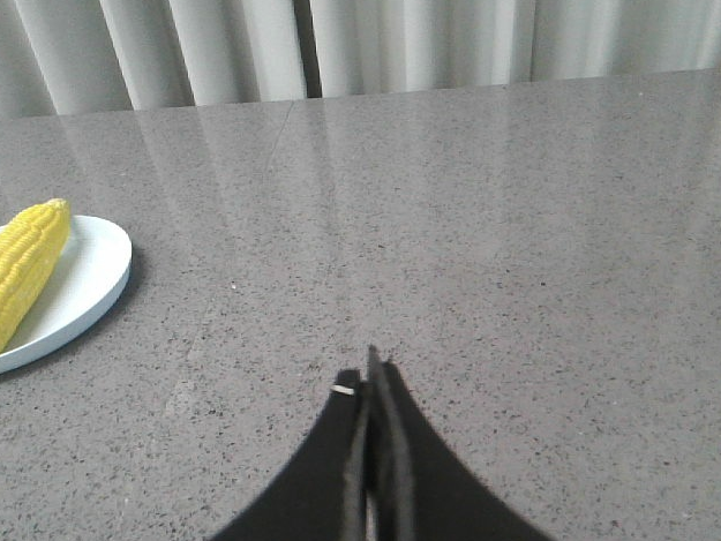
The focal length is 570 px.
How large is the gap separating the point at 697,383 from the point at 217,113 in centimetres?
61.1

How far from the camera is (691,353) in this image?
32.9 cm

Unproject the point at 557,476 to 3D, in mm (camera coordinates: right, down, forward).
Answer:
(94, 98, 275)

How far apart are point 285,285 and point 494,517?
35.7 cm

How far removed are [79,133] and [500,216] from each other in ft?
1.762

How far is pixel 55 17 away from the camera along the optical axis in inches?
27.84

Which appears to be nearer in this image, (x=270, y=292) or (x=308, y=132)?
(x=270, y=292)

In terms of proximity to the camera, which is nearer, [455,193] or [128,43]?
[455,193]

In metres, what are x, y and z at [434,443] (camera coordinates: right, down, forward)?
(0.011, 0.025, 0.084)

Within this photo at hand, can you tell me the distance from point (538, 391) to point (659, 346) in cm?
8.2

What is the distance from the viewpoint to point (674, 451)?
0.280m

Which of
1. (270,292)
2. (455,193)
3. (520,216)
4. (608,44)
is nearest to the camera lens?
(270,292)

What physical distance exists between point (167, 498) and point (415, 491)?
0.249 metres

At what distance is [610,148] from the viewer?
1.793ft

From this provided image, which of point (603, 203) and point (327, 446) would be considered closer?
point (327, 446)

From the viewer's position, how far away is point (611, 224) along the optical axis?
0.442 metres

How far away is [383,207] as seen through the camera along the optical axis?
1.624 ft

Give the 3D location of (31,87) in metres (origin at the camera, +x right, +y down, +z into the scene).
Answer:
(-0.450, -0.251, 0.778)

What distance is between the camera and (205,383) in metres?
0.344

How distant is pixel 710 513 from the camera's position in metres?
0.254

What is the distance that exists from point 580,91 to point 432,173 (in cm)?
26.5

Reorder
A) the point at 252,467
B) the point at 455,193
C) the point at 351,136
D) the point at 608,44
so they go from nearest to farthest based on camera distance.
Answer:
the point at 252,467 < the point at 455,193 < the point at 351,136 < the point at 608,44

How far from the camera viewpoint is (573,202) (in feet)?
1.555
